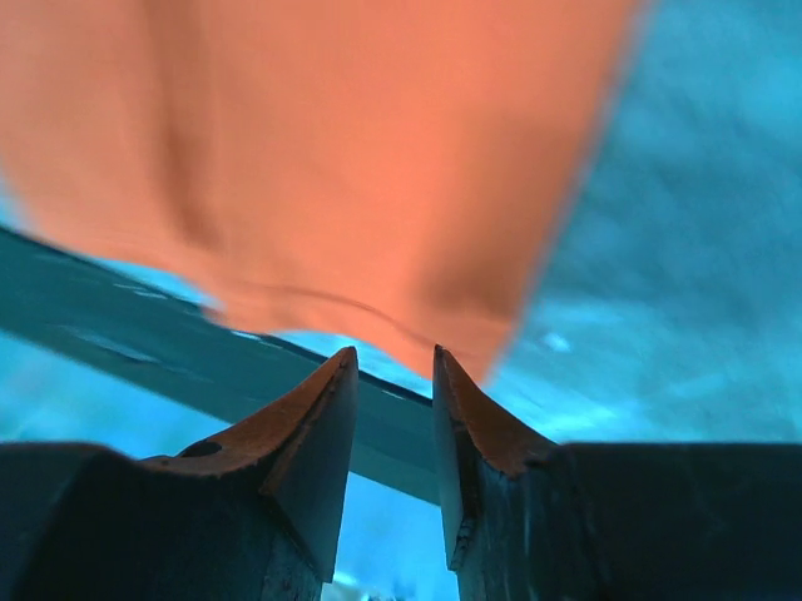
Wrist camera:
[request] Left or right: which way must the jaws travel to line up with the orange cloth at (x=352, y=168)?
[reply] left
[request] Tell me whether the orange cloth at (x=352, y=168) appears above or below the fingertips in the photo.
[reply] above
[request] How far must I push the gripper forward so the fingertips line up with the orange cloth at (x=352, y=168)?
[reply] ~0.045m
